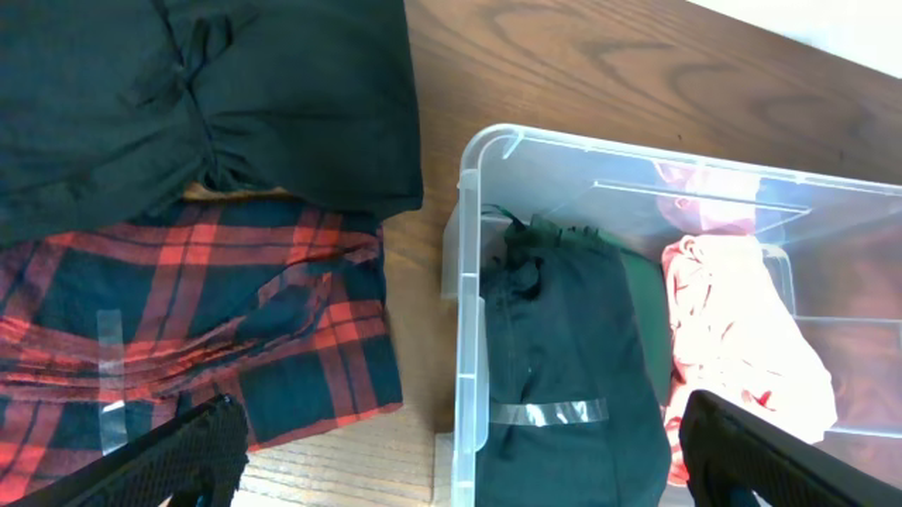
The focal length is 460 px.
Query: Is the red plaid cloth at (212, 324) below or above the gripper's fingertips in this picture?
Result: above
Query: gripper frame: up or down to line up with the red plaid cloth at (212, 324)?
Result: down
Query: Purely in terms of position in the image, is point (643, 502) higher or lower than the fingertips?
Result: lower
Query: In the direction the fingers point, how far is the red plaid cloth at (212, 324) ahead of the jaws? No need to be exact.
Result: ~17 cm
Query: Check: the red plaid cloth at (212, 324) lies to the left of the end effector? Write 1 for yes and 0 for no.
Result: 1
